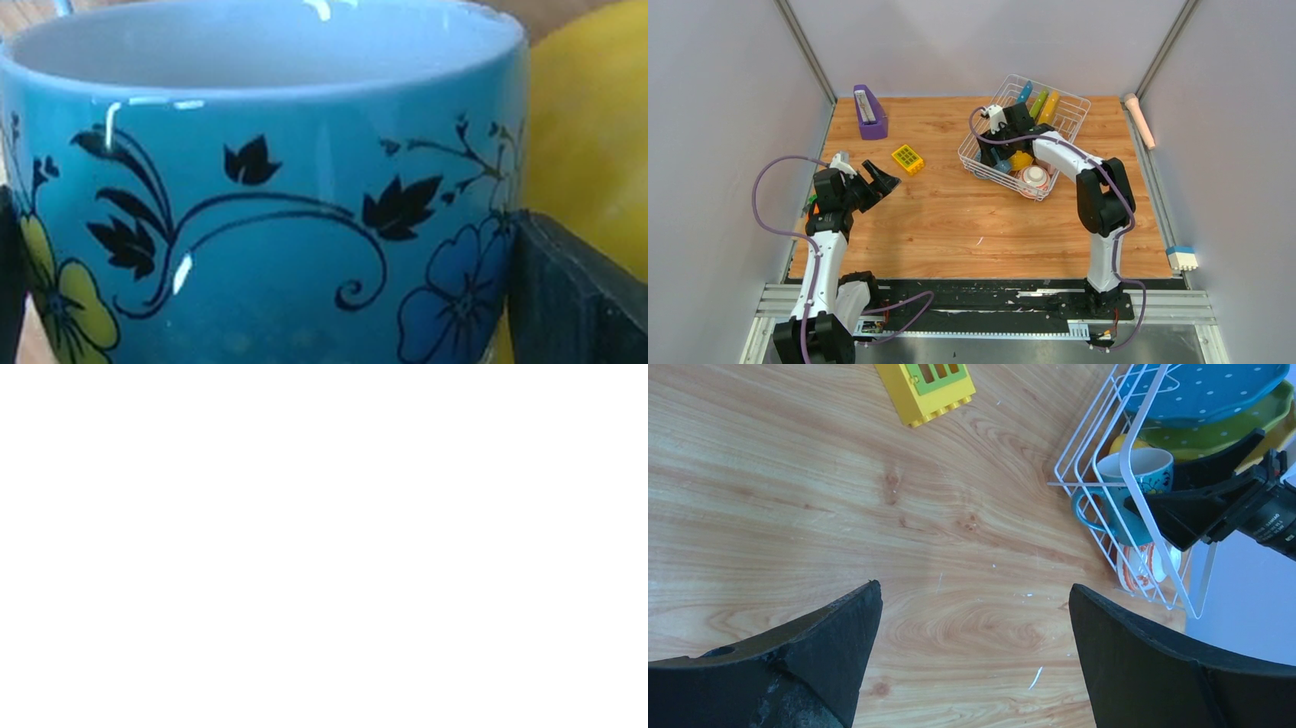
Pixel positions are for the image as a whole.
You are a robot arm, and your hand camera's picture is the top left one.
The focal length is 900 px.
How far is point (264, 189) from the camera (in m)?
0.104
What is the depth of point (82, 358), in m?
0.122
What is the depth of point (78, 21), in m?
0.148
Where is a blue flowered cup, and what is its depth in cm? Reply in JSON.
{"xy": [264, 120], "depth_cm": 10.2}
